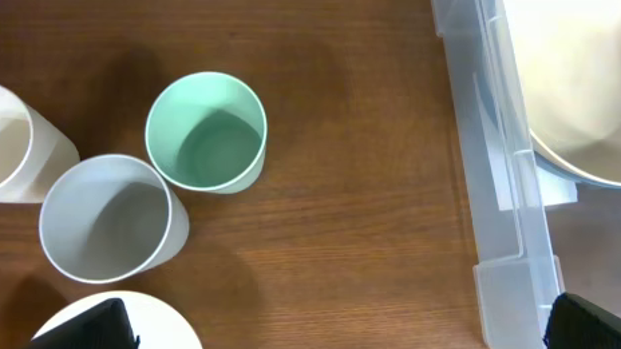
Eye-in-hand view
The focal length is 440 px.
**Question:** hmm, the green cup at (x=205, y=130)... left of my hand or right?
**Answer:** left

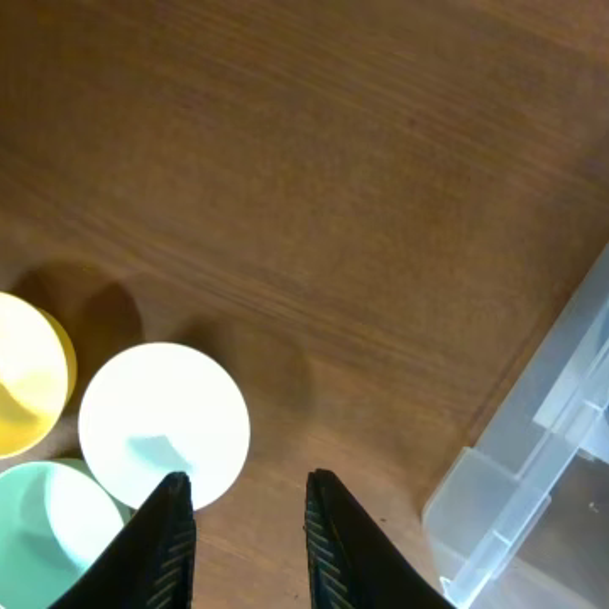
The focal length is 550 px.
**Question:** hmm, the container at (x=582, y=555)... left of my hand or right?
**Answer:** right

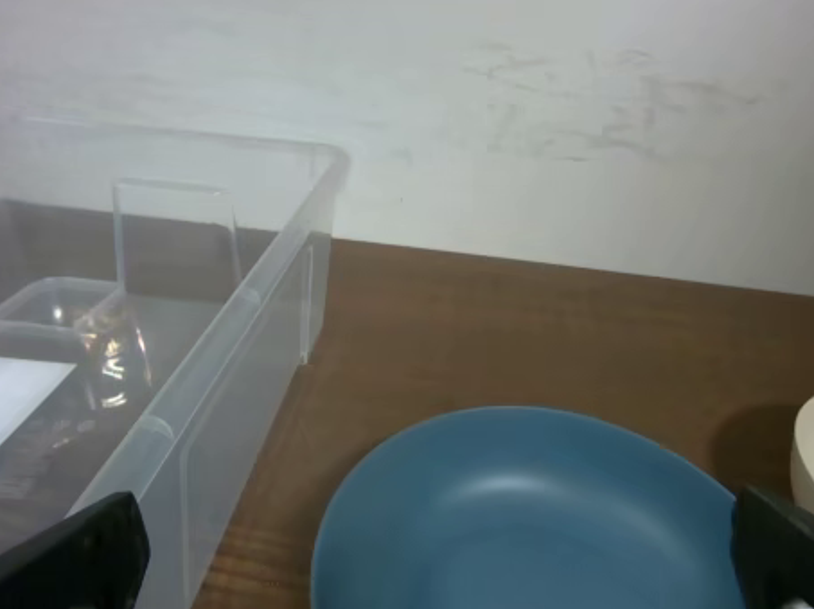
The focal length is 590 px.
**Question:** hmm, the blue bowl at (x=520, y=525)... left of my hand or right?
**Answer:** right

